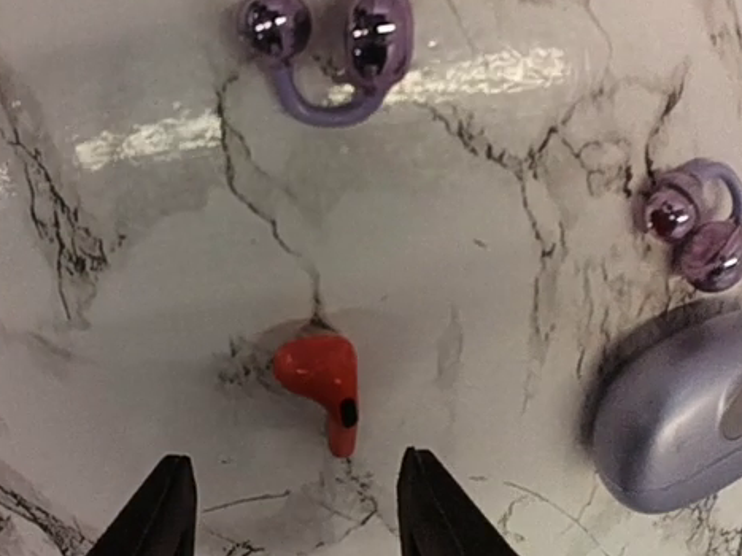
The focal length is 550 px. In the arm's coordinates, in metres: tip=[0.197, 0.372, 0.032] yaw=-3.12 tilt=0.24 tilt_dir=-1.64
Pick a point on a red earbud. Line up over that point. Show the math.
Red earbud: pixel (315, 366)
Spot straight below the gripper: (296, 420)
Offset right in the picture ~ 0.003 m
Offset up in the picture ~ 0.016 m
Picture right, in the arm's axes = (cos(yaw), sin(yaw)) = (cos(-3.12), sin(-3.12)) = (-1.000, -0.022)
Picture up, in the arm's axes = (-sin(yaw), cos(yaw)) = (0.022, -1.000)
Move = offset right * picture right + offset up * picture up = 0.003 * (-1.000, -0.022) + 0.016 * (0.022, -1.000) = (-0.003, -0.016) m
Target = tip + move = (0.197, 0.372) + (-0.003, -0.016) = (0.194, 0.356) m
Distance to move = sqrt((-0.003)**2 + (-0.016)**2) = 0.016 m
Lined up already (within 0.02 m)? 0.016 < 0.02, so yes
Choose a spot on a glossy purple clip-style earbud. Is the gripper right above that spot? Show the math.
Glossy purple clip-style earbud: pixel (711, 247)
Spot straight below the gripper: (296, 420)
Offset right in the picture ~ 0.092 m
Offset up in the picture ~ 0.039 m
Picture right, in the arm's axes = (cos(yaw), sin(yaw)) = (cos(-3.12), sin(-3.12)) = (-1.000, -0.022)
Picture up, in the arm's axes = (-sin(yaw), cos(yaw)) = (0.022, -1.000)
Move = offset right * picture right + offset up * picture up = 0.092 * (-1.000, -0.022) + 0.039 * (0.022, -1.000) = (-0.091, -0.041) m
Target = tip + move = (0.197, 0.372) + (-0.091, -0.041) = (0.106, 0.331) m
Distance to move = sqrt((-0.091)**2 + (-0.041)**2) = 0.100 m
Lined up (within 0.02 m)? 0.100 >= 0.02, so no
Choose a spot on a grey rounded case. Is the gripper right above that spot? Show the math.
Grey rounded case: pixel (704, 405)
Spot straight below the gripper: (296, 420)
Offset right in the picture ~ 0.087 m
Offset up in the picture ~ 0.008 m
Picture right, in the arm's axes = (cos(yaw), sin(yaw)) = (cos(-3.12), sin(-3.12)) = (-1.000, -0.022)
Picture up, in the arm's axes = (-sin(yaw), cos(yaw)) = (0.022, -1.000)
Move = offset right * picture right + offset up * picture up = 0.087 * (-1.000, -0.022) + 0.008 * (0.022, -1.000) = (-0.087, -0.010) m
Target = tip + move = (0.197, 0.372) + (-0.087, -0.010) = (0.110, 0.362) m
Distance to move = sqrt((-0.087)**2 + (-0.010)**2) = 0.088 m
Lined up (within 0.02 m)? 0.088 >= 0.02, so no
